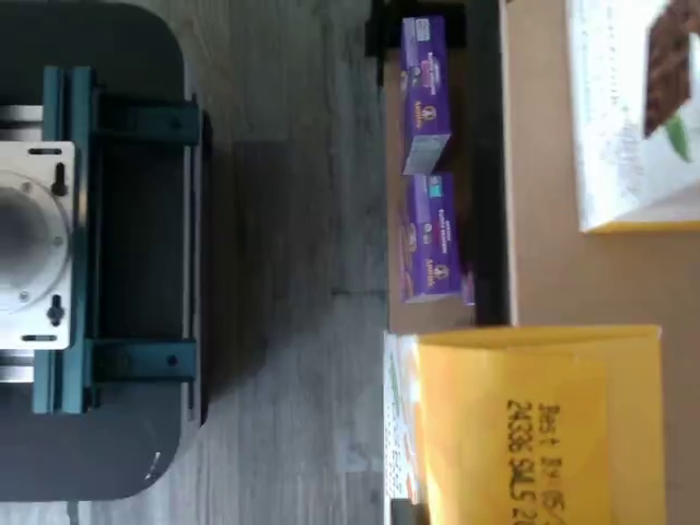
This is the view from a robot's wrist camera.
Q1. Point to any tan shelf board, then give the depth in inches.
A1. (548, 263), 11.3 inches

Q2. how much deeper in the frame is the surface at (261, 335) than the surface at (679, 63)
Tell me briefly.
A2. By about 31.4 inches.

